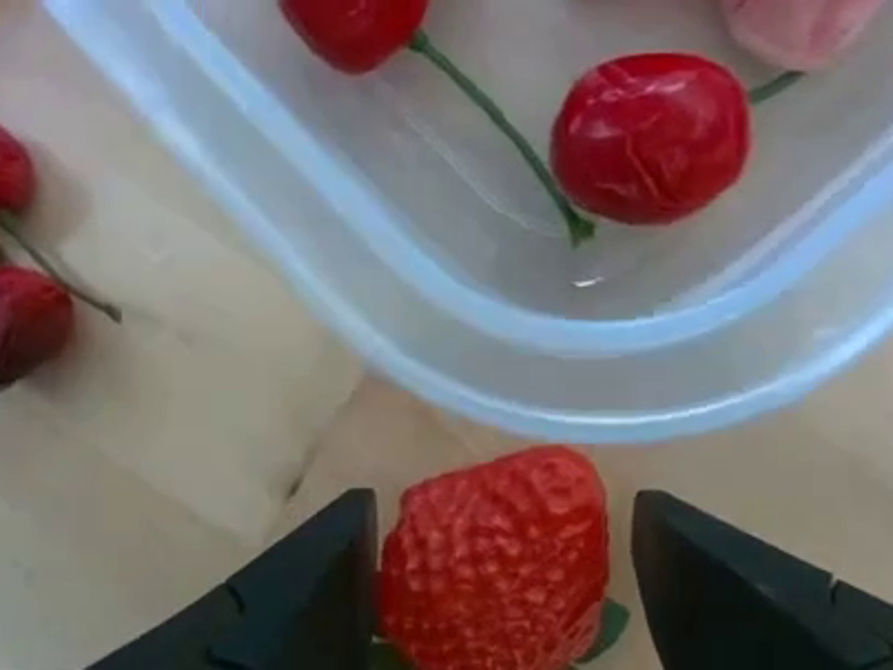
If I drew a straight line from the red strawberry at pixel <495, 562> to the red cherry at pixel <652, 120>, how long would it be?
The estimated distance from the red cherry at pixel <652, 120> to the red strawberry at pixel <495, 562> is 0.066m.
